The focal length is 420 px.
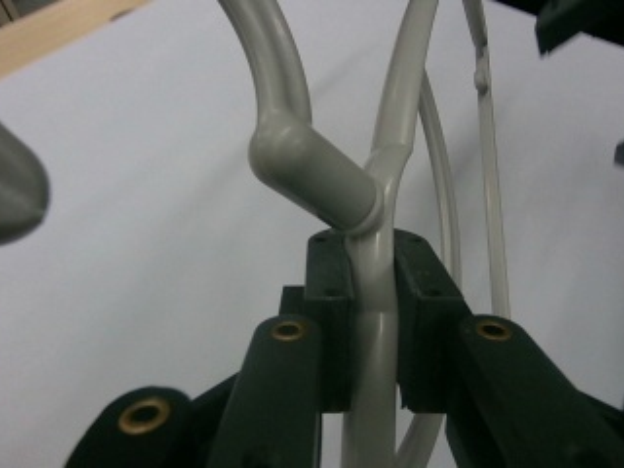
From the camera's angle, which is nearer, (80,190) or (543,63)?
(80,190)

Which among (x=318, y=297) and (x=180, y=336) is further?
(x=180, y=336)

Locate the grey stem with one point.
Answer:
(311, 176)

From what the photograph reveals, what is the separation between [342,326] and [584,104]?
0.380 meters

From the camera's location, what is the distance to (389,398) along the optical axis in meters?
0.083

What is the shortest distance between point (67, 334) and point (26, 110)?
7.40 inches

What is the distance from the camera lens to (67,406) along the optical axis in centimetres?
20.9

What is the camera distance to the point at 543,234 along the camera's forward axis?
28.0 cm

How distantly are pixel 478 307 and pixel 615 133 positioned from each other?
214 mm

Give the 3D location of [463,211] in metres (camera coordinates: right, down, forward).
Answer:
(0.104, -0.015, 0.287)

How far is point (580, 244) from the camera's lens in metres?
0.277

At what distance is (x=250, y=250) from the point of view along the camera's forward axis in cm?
26.2

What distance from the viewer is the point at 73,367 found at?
0.219 meters

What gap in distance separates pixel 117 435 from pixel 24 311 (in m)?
0.223

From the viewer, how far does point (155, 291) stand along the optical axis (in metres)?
0.244

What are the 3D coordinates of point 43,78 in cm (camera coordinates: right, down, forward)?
(-20.9, -12.1, 33.8)

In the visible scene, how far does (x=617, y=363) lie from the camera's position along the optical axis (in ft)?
0.767

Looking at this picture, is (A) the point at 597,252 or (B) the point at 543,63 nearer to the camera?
(A) the point at 597,252
